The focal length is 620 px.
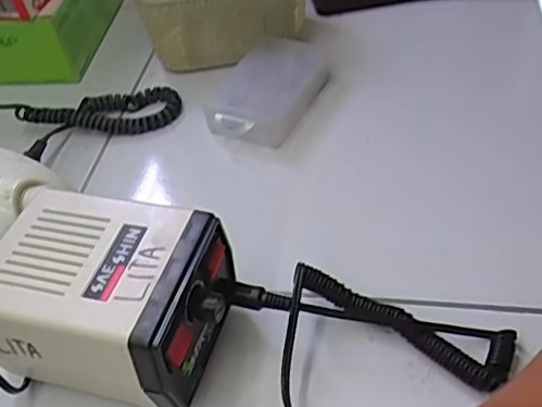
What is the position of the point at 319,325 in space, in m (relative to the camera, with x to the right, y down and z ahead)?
(0.031, 0.077, 0.390)

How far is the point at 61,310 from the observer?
1.071ft

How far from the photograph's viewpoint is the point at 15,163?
0.45 meters

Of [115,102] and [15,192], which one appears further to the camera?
[115,102]

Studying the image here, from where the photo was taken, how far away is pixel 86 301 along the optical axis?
330 millimetres

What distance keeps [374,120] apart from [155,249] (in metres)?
0.42

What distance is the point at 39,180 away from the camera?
0.45m

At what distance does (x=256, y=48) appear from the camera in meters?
0.61

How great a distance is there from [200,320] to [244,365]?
0.05 meters

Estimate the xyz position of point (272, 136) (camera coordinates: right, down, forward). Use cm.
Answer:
(0.1, -5.7, 53.6)

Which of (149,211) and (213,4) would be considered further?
(213,4)

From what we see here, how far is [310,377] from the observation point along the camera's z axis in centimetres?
37.3

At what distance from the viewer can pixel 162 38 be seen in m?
0.61

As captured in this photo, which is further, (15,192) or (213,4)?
(213,4)

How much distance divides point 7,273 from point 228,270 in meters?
0.13

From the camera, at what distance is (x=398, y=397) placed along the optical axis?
36.7cm

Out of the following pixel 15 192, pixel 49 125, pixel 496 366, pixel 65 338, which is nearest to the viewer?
pixel 65 338

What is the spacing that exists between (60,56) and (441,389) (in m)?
0.48

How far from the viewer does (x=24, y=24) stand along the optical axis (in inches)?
23.28

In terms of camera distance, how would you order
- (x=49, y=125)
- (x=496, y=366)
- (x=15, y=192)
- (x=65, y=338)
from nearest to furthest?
(x=65, y=338), (x=496, y=366), (x=15, y=192), (x=49, y=125)

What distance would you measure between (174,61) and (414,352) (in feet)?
1.28

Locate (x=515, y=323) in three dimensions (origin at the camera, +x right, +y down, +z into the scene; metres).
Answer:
(0.155, 0.076, 0.391)

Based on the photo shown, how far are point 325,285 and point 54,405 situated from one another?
0.19m
